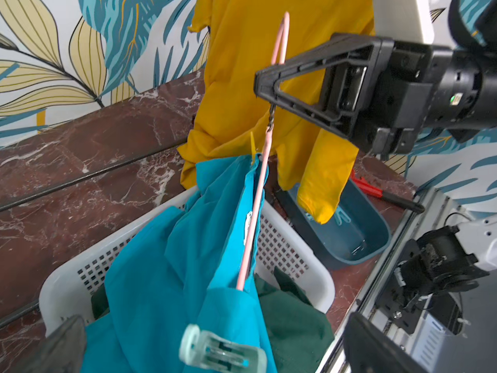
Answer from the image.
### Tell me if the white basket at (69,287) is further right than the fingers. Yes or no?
no

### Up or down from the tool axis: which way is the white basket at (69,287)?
down

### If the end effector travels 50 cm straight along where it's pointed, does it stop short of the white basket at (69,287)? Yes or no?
no

